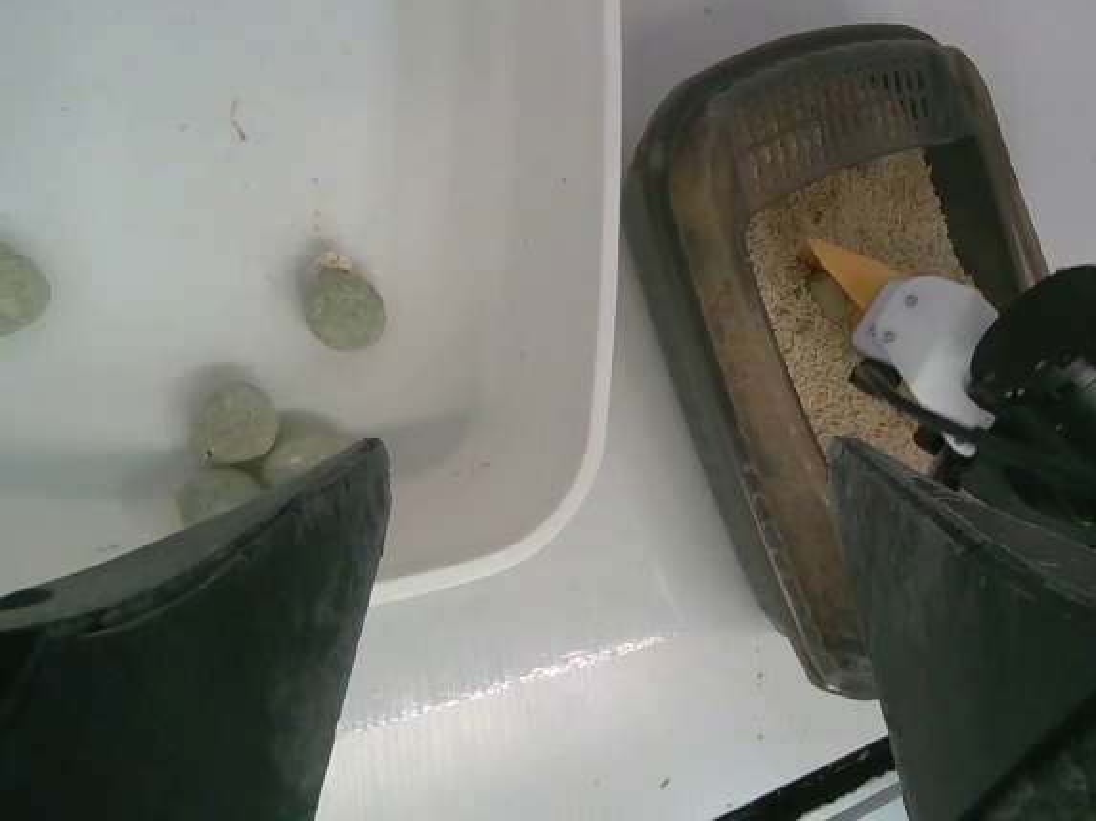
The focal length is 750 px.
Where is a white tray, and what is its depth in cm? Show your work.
Pixel: (243, 88)
Endpoints: (25, 250), (614, 250)
Size in pixels = 614 - 25 = 589 px
Physical size ~ 22.4 cm
Distance = focal length * physical size / size in pixels = 750 * 22.4 / 589 = 28.5 cm
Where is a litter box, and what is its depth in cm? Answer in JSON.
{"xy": [810, 104], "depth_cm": 38.1}
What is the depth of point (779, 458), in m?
0.349
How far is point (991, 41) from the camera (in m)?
0.577
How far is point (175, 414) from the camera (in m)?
0.297
